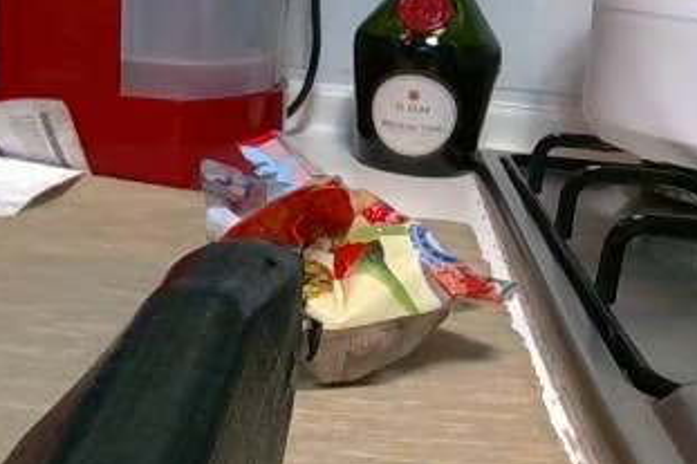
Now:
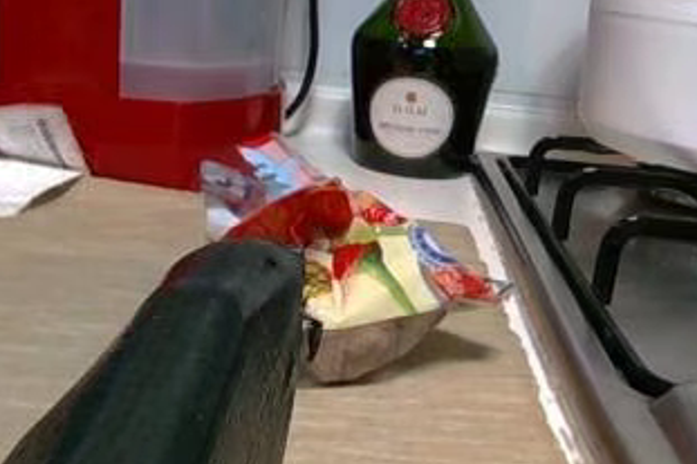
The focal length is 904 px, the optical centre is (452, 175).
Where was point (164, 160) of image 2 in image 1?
[165, 158]
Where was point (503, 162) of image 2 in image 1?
[506, 160]
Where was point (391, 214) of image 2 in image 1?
[392, 212]
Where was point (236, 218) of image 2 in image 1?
[236, 217]
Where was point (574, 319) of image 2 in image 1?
[578, 319]
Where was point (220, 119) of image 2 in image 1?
[221, 117]
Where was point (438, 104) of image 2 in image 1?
[440, 101]
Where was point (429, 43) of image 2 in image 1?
[431, 40]
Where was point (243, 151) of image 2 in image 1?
[244, 149]
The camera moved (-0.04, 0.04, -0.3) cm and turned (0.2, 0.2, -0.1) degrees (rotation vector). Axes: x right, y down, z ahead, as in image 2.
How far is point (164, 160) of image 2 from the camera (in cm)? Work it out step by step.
Match in image 1: (165, 158)
Lens distortion: small
Without the rotation = (165, 158) rotated by (-0.2, -0.2, 0.1) degrees = (162, 161)
Parallax in x = 162 - 164 = -2 px, too small to triangulate
Estimated depth ≈ 48.8 cm
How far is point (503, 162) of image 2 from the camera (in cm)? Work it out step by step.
Match in image 1: (506, 160)
Lens distortion: small
Without the rotation = (506, 160) rotated by (-0.2, -0.2, 0.1) degrees = (503, 163)
Parallax in y = 163 - 162 = 1 px, too small to triangulate
Estimated depth ≈ 64.4 cm
